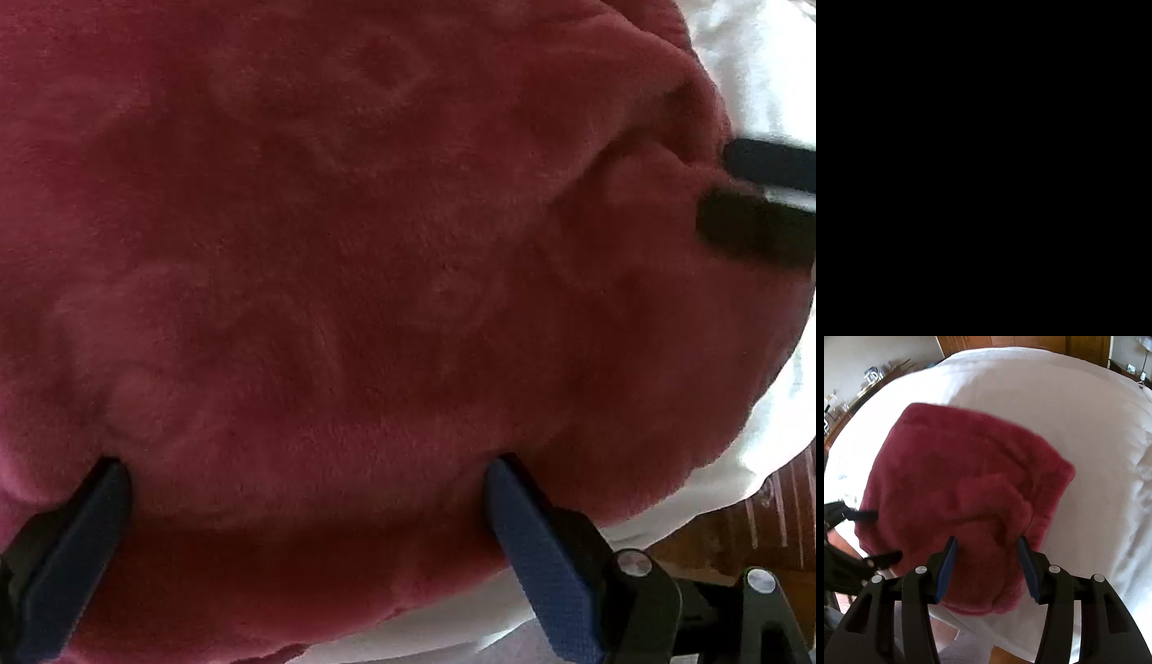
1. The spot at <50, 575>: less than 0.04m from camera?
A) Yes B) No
B
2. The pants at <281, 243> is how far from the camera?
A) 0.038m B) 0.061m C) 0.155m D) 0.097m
D
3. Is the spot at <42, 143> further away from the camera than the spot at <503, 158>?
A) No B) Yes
A
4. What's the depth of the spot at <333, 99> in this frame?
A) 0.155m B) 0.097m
B
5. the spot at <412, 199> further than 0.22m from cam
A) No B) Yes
A
